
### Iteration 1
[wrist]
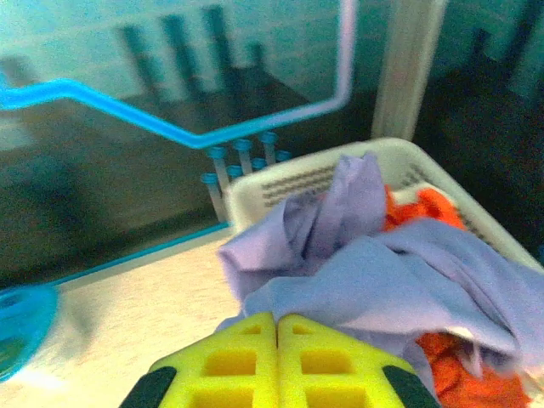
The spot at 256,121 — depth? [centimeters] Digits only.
43.6

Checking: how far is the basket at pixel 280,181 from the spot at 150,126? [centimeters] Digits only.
17.7

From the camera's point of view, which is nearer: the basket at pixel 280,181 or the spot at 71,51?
spot at 71,51

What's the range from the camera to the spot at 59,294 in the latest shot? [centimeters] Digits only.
35.1


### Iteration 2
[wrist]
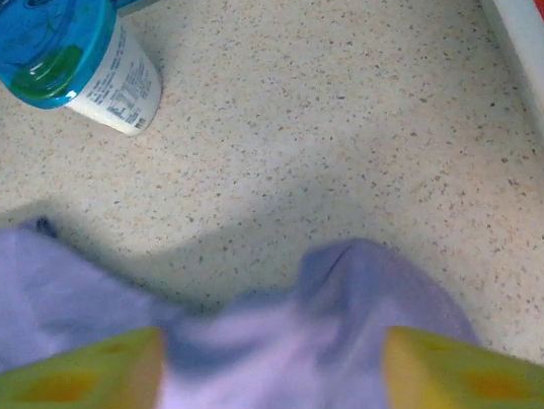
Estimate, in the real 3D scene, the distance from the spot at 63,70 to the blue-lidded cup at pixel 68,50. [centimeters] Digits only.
1.4

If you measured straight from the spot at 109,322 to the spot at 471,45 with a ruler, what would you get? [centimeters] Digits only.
33.2


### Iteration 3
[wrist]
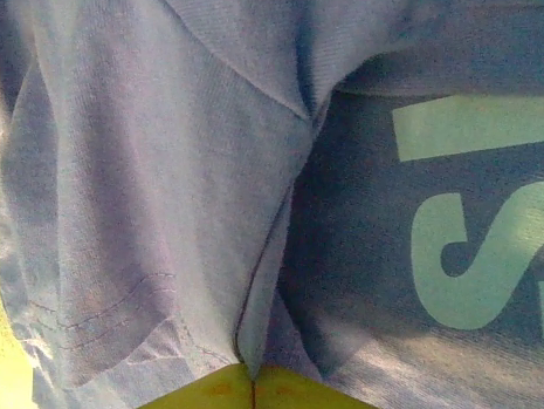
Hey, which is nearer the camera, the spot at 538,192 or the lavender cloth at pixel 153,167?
spot at 538,192

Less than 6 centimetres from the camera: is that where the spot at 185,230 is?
No


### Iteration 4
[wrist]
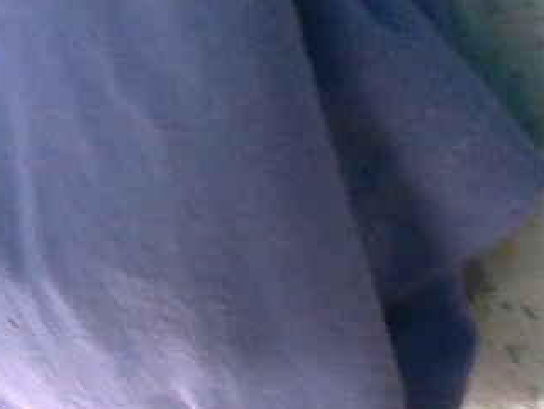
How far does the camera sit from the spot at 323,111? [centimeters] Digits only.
10.2

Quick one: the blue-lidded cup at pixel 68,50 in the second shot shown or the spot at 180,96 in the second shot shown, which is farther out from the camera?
spot at 180,96 in the second shot shown

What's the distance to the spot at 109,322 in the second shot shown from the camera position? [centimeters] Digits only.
29.6

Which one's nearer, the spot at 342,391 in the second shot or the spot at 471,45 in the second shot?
spot at 342,391 in the second shot

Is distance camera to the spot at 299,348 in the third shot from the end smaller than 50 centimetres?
Yes

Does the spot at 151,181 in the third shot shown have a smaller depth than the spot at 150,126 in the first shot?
Yes

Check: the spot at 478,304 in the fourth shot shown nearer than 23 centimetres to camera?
Yes

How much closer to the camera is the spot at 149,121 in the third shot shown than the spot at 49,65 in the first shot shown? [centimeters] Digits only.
21.4

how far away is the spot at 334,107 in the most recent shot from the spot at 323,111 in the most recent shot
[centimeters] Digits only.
0.2

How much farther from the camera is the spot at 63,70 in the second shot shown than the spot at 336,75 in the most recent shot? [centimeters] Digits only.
13.6

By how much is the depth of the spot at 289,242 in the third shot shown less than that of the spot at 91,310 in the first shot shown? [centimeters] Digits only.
33.6

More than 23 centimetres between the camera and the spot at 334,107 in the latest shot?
No

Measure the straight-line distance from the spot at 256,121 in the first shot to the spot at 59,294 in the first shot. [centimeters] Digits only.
30.3

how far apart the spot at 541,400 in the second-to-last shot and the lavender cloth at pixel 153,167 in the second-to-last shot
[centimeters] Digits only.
9.1

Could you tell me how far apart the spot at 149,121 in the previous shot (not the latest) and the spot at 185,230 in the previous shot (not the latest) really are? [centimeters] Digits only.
2.5

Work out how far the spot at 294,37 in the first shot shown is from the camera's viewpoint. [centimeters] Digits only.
37.7

